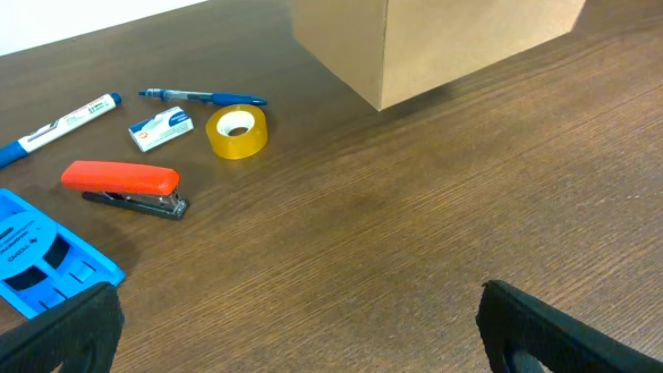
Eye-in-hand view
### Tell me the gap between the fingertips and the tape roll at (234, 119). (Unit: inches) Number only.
10.3

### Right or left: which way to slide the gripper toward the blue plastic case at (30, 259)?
left

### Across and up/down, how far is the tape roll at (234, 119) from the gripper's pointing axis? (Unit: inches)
2.5 left, then 1.4 down

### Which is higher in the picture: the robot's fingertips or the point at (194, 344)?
the robot's fingertips

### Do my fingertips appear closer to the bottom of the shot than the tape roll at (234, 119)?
yes

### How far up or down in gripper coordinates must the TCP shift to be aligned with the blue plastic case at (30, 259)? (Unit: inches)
3.3 down

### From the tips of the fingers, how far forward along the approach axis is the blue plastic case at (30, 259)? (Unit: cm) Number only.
11.5

